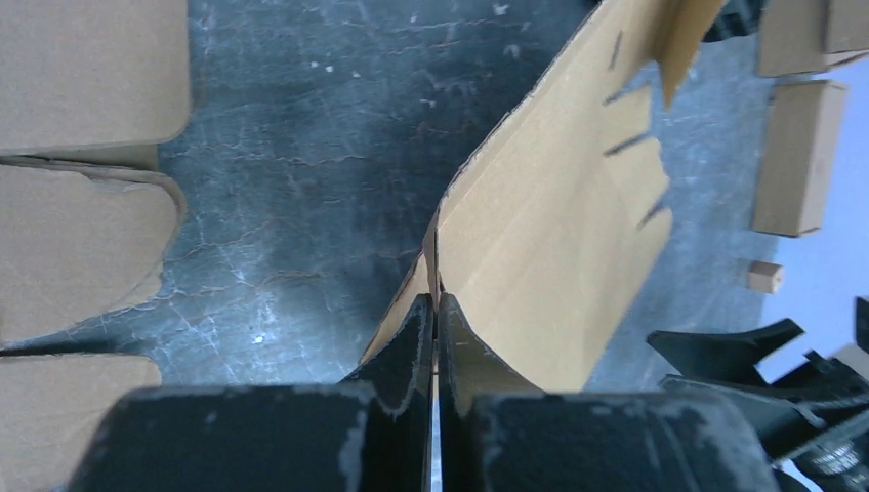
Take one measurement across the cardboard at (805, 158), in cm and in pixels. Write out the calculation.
Physical size ≈ 9.1 cm
Edges: (764, 151), (833, 163)
Size in the image = √((833 − 764)² + (163 − 151)²) = 70 px
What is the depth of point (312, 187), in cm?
21.3
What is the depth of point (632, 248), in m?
0.40
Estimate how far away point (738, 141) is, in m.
0.50
